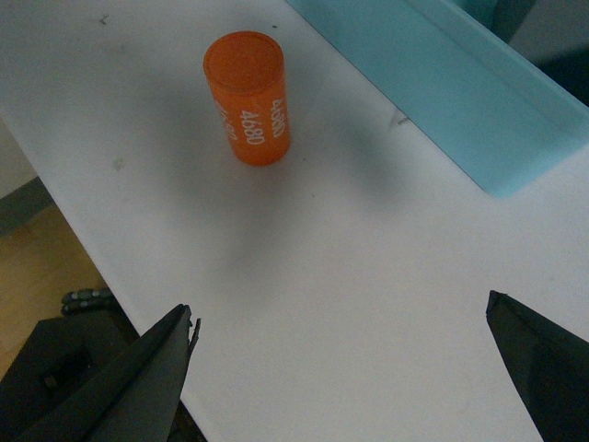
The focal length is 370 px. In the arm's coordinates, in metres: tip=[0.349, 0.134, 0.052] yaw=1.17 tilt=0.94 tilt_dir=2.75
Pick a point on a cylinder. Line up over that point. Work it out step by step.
Cylinder: at (249, 97)
Where the gripper would land: (307, 352)
Offset right in the image ≈ -0.033 m
Offset up in the image ≈ 0.125 m
Image right, in the arm's axes = (cos(yaw), sin(yaw)) = (cos(1.17), sin(1.17)) = (0.390, 0.921)
Image up, in the arm's axes = (-sin(yaw), cos(yaw)) = (-0.921, 0.390)
Move = offset right × image right + offset up × image up = -0.033 × (0.390, 0.921) + 0.125 × (-0.921, 0.390) = (-0.128, 0.018) m
Target = tip + move = (0.349, 0.134) + (-0.128, 0.018) = (0.221, 0.152) m
Length of the move = √((-0.128)² + 0.018²) = 0.129 m
Lined up to begin with (within 0.02 m)? 0.129 ≥ 0.02, so no
